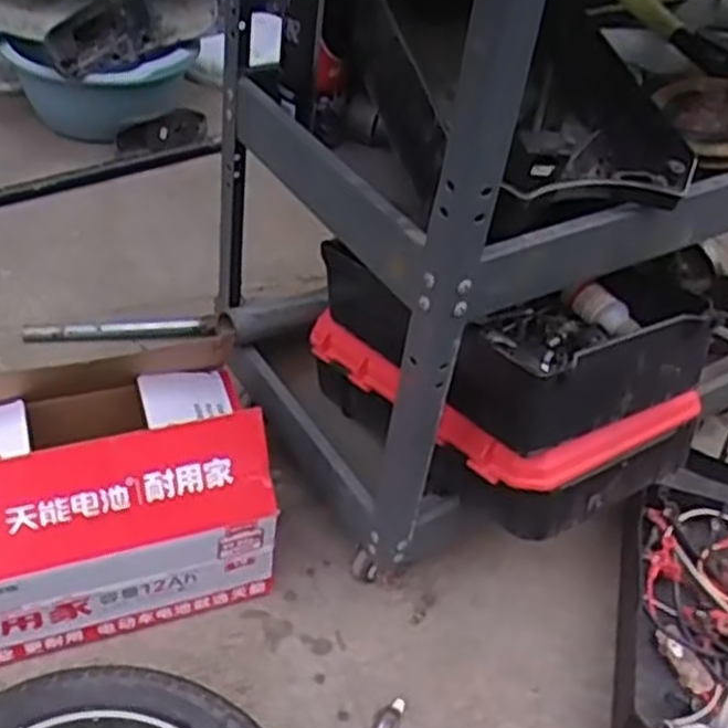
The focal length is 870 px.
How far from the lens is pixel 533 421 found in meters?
0.752

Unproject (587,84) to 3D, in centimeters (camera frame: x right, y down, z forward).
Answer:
(20.1, -25.3, 80.1)

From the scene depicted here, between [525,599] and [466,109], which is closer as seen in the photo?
[466,109]

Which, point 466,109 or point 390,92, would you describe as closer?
point 466,109

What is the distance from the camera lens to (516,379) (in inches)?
28.14

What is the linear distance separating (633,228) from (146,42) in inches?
44.70

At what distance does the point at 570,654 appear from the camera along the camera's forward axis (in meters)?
0.920

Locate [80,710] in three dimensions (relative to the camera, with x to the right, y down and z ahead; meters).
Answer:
(-0.242, 0.296, 0.735)

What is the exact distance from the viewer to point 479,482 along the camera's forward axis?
31.89 inches

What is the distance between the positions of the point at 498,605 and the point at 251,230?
65.0 centimetres

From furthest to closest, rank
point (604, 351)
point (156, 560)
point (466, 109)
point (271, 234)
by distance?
point (271, 234) → point (156, 560) → point (604, 351) → point (466, 109)

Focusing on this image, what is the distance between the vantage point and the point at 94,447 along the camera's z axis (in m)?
0.759

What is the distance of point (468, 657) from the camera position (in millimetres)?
901

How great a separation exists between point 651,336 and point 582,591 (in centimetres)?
35.4

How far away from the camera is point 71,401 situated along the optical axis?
884 millimetres

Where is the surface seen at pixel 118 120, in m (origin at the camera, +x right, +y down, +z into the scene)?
(-0.427, -0.424, 1.491)

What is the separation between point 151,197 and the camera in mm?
1396

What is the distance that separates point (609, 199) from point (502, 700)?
492 mm

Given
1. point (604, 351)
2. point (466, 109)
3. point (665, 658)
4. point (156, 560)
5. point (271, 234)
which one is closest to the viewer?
point (466, 109)

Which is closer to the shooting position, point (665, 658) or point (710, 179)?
point (710, 179)

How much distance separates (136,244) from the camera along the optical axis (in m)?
1.349

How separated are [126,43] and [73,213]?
1.219ft

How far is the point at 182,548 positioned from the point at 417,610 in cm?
26.7
